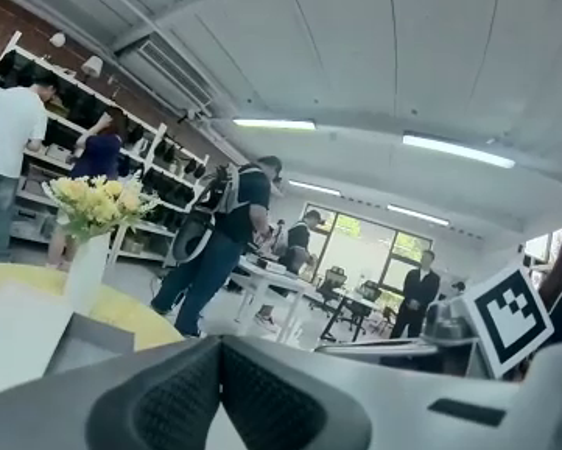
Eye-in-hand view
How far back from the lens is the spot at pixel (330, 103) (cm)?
~279.6 centimetres
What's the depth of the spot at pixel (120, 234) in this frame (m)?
~2.500 metres
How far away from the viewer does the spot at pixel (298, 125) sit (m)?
~2.723 metres
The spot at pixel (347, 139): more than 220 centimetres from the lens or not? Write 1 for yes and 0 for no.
1
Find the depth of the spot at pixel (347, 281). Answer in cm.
~561.4 centimetres
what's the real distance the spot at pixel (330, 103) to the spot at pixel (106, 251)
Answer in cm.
~302.8 centimetres
